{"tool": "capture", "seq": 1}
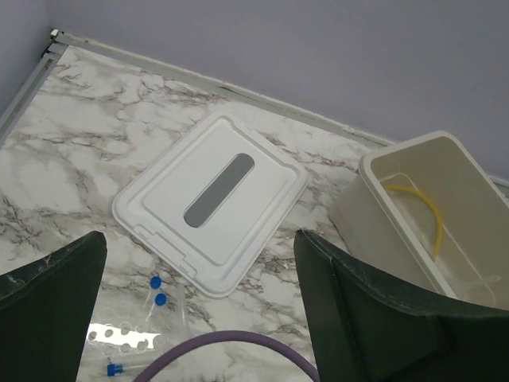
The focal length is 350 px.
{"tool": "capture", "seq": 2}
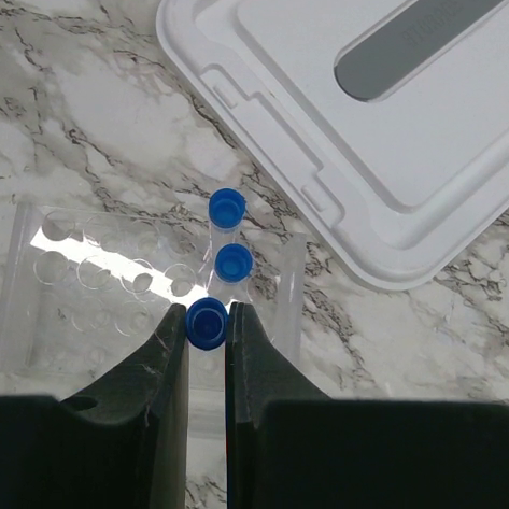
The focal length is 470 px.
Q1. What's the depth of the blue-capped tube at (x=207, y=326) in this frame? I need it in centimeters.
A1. 12.8 cm.

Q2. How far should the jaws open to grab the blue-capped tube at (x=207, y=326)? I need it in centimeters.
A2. 1.1 cm.

